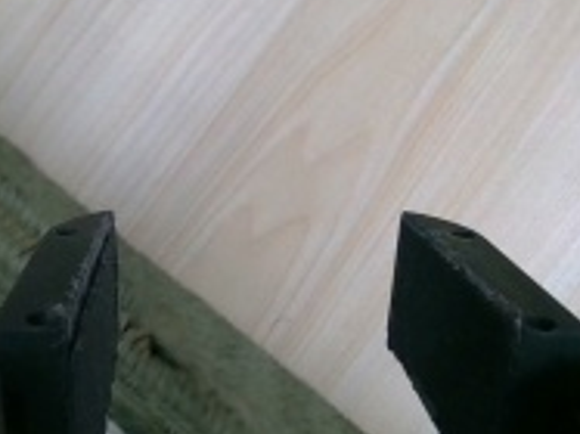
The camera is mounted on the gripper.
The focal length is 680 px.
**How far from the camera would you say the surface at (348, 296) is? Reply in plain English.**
The estimated depth of the surface at (348, 296) from the camera is 0.273 m.

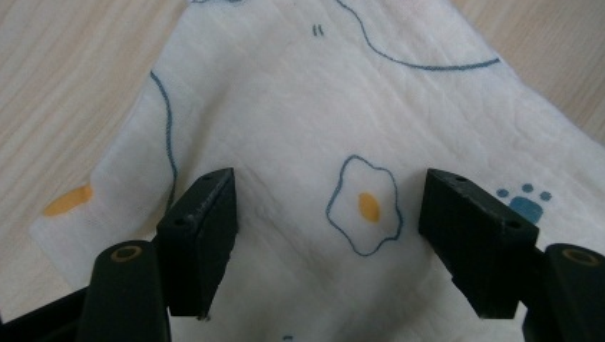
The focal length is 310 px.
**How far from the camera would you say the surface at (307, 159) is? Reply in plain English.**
The estimated depth of the surface at (307, 159) from the camera is 0.113 m.

